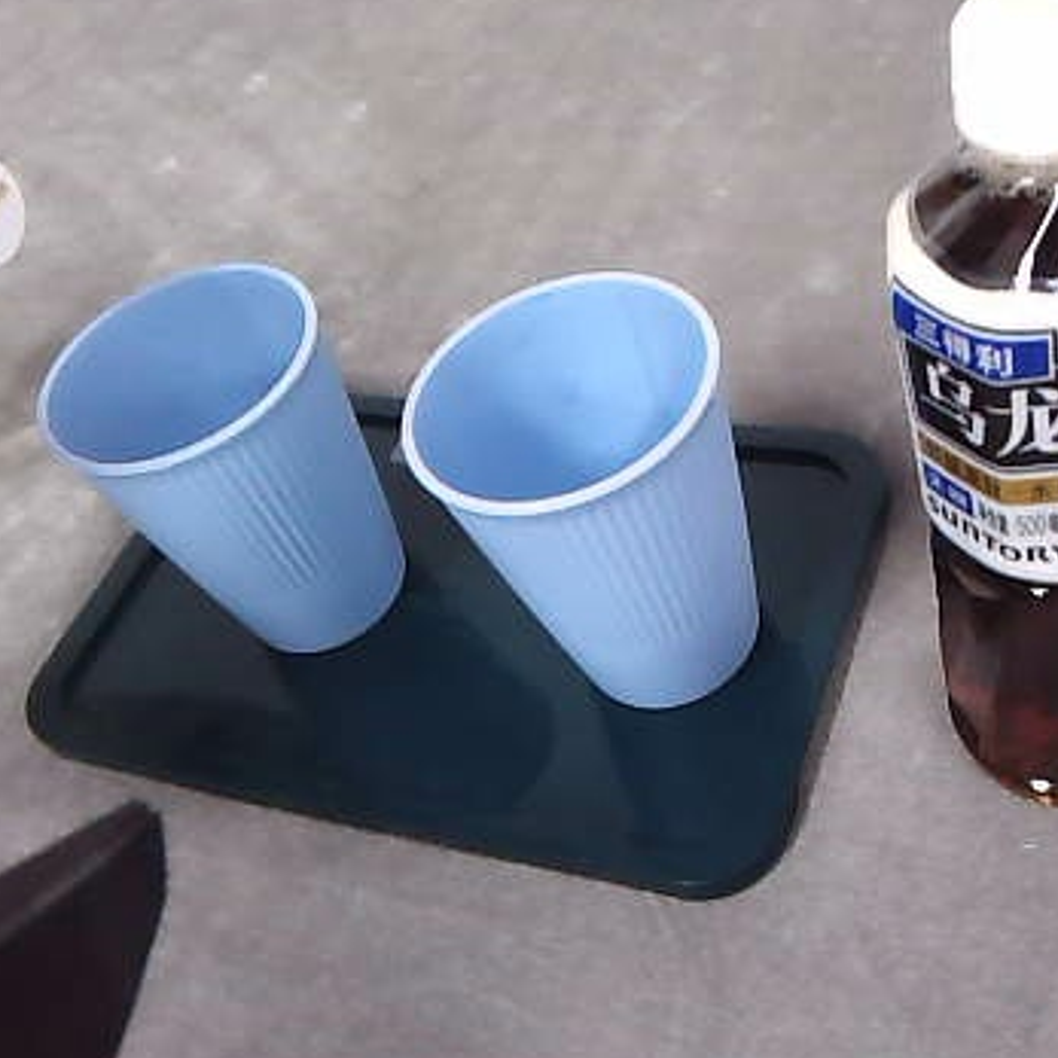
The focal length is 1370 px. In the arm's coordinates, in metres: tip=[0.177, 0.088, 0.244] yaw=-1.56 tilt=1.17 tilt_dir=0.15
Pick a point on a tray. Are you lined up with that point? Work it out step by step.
Tray: pixel (461, 733)
Where the gripper would land if it went straight down: below the picture
Offset right in the picture ≈ -0.122 m
Offset up in the picture ≈ 0.178 m
Picture right, in the arm's axes = (cos(yaw), sin(yaw)) = (cos(-1.56), sin(-1.56)) = (0.011, -1.000)
Picture up, in the arm's axes = (-sin(yaw), cos(yaw)) = (1.000, 0.011)
Move = offset right · picture right + offset up · picture up = -0.122 · (0.011, -1.000) + 0.178 · (1.000, 0.011) = (0.177, 0.124) m
Target = tip + move = (0.177, 0.088) + (0.177, 0.124) = (0.354, 0.212) m
Length of the move = √(0.177² + 0.124²) = 0.216 m
Lined up (within 0.02 m)? 0.216 ≥ 0.02, so no
